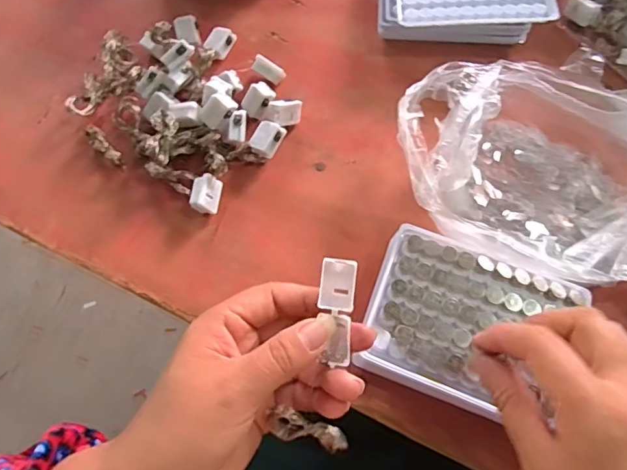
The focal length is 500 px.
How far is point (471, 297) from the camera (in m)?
0.314
